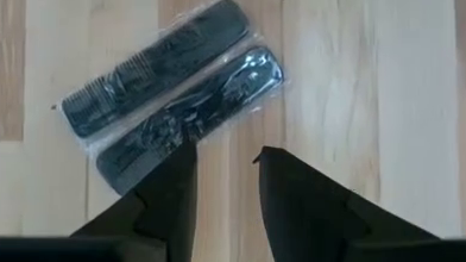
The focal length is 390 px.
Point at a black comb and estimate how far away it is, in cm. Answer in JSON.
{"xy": [156, 70], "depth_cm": 23.9}
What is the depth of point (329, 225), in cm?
6.3
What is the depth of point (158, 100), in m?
0.24
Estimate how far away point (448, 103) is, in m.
0.22
